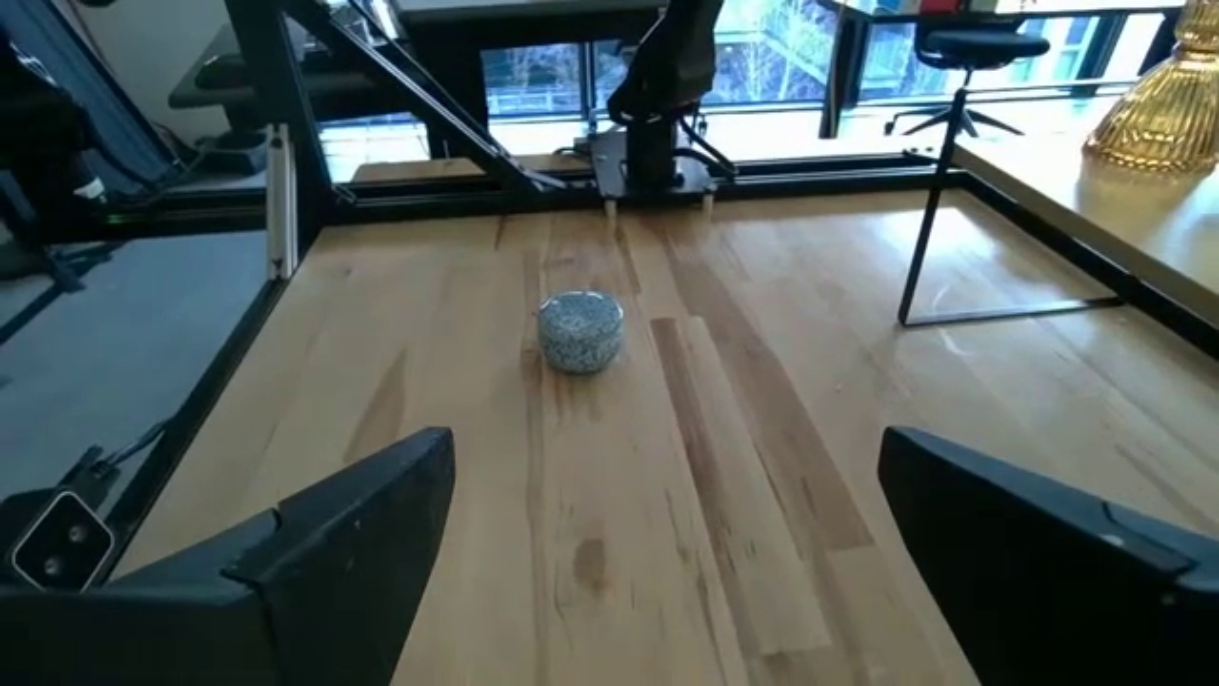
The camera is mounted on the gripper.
* **object width the pale blue patterned holder:** 0.06 m
* **depth to the pale blue patterned holder:** 0.43 m
